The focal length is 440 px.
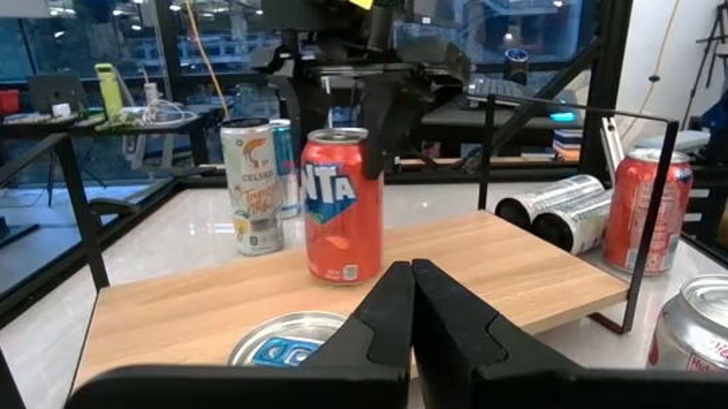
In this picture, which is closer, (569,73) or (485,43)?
(569,73)

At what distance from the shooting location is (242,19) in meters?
3.199

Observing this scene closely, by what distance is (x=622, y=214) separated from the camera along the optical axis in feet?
1.462

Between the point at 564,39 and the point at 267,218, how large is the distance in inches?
140.13

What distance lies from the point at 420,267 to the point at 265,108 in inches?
135.12

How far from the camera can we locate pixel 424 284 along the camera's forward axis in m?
0.089

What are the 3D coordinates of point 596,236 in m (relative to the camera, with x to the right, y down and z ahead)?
(0.260, 0.035, 0.484)

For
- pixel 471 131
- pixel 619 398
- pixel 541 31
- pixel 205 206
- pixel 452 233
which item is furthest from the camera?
pixel 541 31

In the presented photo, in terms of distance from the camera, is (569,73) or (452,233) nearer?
(452,233)

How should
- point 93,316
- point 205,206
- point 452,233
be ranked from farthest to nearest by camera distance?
point 205,206 > point 452,233 > point 93,316

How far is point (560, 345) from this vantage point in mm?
355

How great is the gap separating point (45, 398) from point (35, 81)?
2699 mm

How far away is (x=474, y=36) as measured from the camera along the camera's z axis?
3361mm

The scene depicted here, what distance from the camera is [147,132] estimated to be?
6.397 feet

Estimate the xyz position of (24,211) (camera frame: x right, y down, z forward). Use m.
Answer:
(-2.453, 0.054, 3.132)

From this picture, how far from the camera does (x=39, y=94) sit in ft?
7.771

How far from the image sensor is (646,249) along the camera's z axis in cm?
33.7

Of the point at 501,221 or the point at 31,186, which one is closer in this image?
the point at 501,221

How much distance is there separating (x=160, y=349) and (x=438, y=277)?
267 mm

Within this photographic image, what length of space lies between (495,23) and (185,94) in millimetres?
2466

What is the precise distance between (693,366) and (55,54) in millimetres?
4123

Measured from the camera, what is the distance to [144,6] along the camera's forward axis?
316.4cm

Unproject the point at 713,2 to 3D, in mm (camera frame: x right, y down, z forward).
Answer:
(2285, -1323, 2798)
